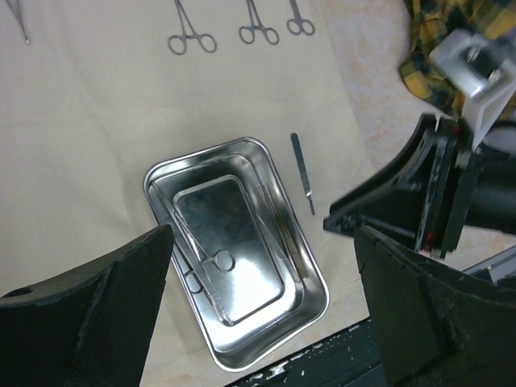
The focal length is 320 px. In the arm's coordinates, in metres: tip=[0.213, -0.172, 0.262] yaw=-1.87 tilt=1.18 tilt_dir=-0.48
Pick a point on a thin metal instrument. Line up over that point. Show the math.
Thin metal instrument: pixel (294, 137)
Where the gripper would land: (184, 262)
Gap right in the picture: about 0.149 m
Gap up in the picture: about 0.185 m
Picture right, in the arm's axes = (cos(yaw), sin(yaw)) = (cos(-1.87), sin(-1.87)) = (-0.295, -0.956)
Picture up, in the arm's axes = (-sin(yaw), cos(yaw)) = (0.956, -0.295)
Move = gap right * picture right + gap up * picture up = 0.149 * (-0.295, -0.956) + 0.185 * (0.956, -0.295) = (0.133, -0.197) m
New position = tip + move = (0.213, -0.172) + (0.133, -0.197) = (0.346, -0.369) m
Distance to move = sqrt(0.133^2 + (-0.197)^2) = 0.238 m
Lined up before the move (within 0.02 m)? 0.238 >= 0.02, so no
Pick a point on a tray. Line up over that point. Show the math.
Tray: pixel (244, 262)
Where the gripper would land: (184, 262)
Gap right in the picture: about 0.075 m
Gap up in the picture: about 0.002 m
Picture right, in the arm's axes = (cos(yaw), sin(yaw)) = (cos(-1.87), sin(-1.87)) = (-0.295, -0.956)
Picture up, in the arm's axes = (-sin(yaw), cos(yaw)) = (0.956, -0.295)
Move = gap right * picture right + gap up * picture up = 0.075 * (-0.295, -0.956) + 0.002 * (0.956, -0.295) = (-0.020, -0.072) m
New position = tip + move = (0.213, -0.172) + (-0.020, -0.072) = (0.193, -0.244) m
Distance to move = sqrt((-0.020)^2 + (-0.072)^2) = 0.075 m
Lined up before the move (within 0.02 m)? 0.075 >= 0.02, so no
